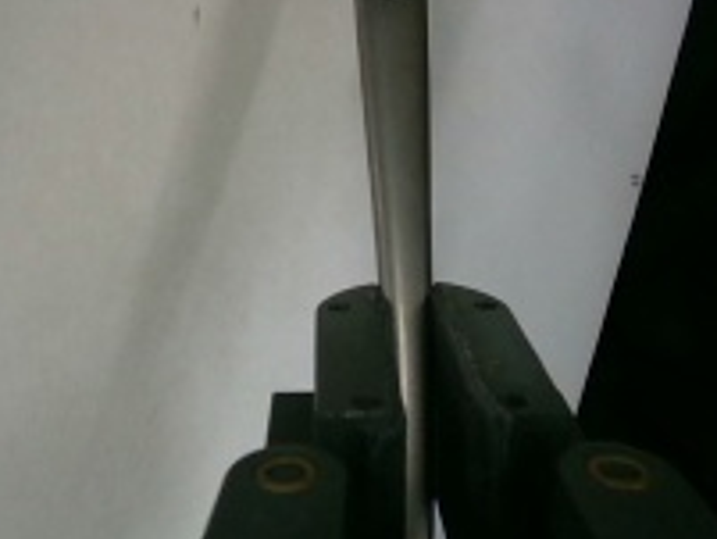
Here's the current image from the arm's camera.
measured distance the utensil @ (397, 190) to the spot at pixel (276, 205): 3.2 inches
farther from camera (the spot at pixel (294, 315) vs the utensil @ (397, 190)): the spot at pixel (294, 315)
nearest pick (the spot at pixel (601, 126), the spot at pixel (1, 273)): the spot at pixel (1, 273)
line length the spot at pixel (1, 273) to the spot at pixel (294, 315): 2.4 inches
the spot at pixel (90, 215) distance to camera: 6.5 inches
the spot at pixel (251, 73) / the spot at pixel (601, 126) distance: 3.3 inches
